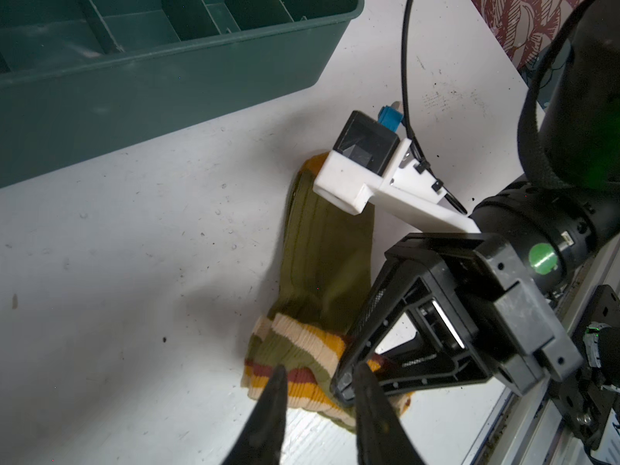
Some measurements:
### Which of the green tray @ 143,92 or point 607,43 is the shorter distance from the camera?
That's point 607,43.

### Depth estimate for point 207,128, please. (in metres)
The depth is 0.224 metres.

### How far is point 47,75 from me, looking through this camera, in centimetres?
About 11.9 centimetres from the camera.

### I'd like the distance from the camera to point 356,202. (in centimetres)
Depth: 13.9 centimetres.

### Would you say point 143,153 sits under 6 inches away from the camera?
No.

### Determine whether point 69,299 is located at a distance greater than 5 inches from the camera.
Yes.

